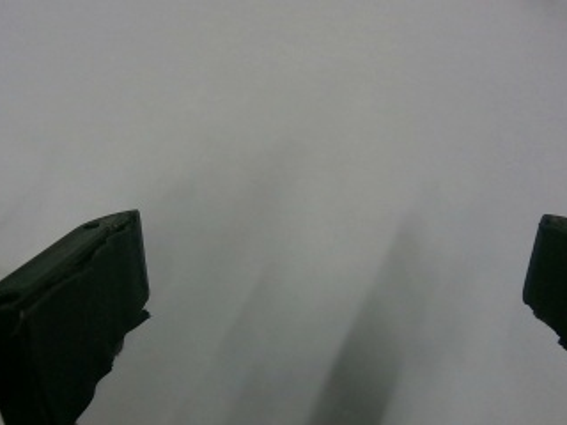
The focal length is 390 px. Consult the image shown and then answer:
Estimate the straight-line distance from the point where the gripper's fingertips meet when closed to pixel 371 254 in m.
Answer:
0.046

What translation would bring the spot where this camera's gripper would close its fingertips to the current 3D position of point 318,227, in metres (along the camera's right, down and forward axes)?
(-0.001, 0.004, 0.042)

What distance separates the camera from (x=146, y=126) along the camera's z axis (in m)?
0.166

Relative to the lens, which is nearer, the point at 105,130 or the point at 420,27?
the point at 105,130

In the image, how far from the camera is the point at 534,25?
0.212 m

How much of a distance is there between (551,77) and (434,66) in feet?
0.213

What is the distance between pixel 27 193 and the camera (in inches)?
5.92

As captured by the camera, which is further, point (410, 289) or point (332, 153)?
point (332, 153)

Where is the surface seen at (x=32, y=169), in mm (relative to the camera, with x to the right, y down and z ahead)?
(-98, -17, 154)

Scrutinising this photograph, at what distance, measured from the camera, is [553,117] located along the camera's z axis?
7.31 inches

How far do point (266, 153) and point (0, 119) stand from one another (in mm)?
110

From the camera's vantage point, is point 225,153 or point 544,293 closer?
point 544,293

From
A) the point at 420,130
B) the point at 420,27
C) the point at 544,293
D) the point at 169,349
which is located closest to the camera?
the point at 544,293

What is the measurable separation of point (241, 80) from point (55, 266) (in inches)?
5.33

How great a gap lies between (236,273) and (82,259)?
0.077m

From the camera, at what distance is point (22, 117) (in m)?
0.164

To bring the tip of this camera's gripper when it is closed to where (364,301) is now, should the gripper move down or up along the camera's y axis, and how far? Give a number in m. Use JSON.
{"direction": "down", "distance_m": 0.031}

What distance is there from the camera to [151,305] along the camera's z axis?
13.7 cm

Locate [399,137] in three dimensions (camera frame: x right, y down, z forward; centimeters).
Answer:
(5.3, -3.4, 17.4)

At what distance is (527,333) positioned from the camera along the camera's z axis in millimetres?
142

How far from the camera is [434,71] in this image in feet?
0.629

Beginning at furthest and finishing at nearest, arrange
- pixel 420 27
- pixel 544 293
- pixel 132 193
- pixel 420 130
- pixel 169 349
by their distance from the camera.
pixel 420 27 > pixel 420 130 > pixel 132 193 > pixel 169 349 > pixel 544 293

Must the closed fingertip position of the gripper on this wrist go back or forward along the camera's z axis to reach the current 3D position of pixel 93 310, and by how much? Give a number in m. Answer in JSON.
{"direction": "back", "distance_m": 0.041}

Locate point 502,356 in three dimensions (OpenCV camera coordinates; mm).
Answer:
(81, 53, 138)

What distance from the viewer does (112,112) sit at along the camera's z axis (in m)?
0.168

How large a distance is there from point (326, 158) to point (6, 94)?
0.139m

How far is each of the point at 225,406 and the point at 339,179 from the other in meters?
0.095
